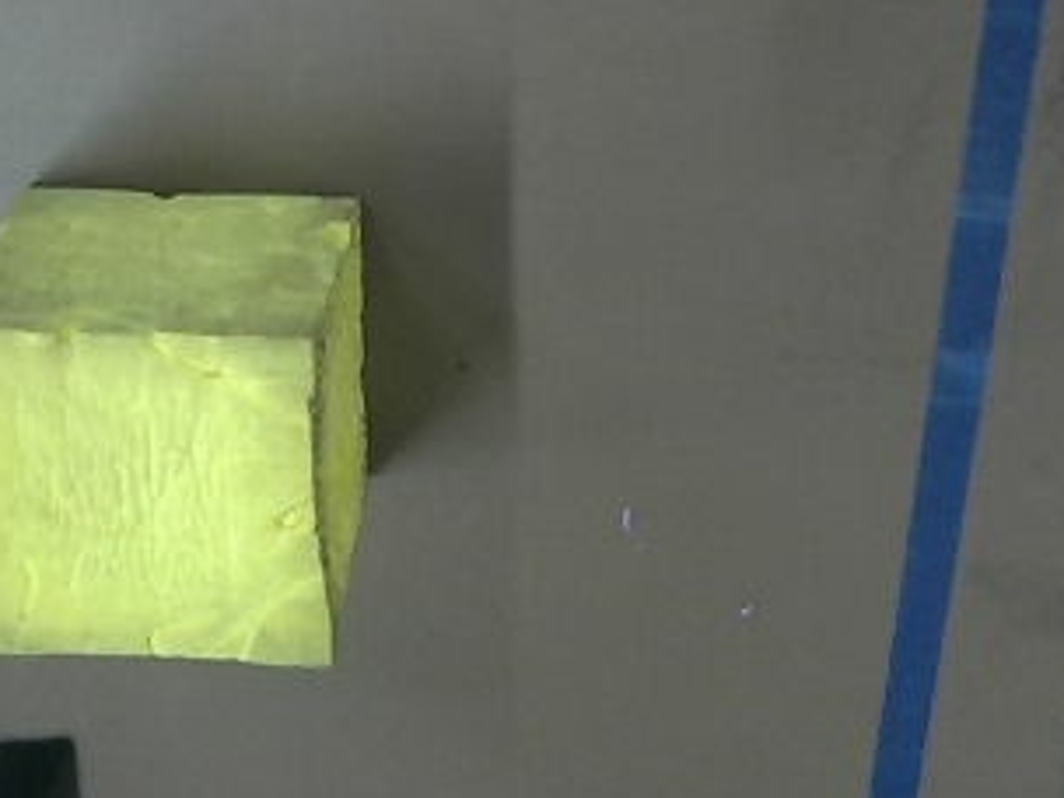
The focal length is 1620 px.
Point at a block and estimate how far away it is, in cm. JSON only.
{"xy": [141, 355], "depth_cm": 24.2}
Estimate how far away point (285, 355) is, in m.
0.239
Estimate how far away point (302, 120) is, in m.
0.290
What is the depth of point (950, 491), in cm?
30.9
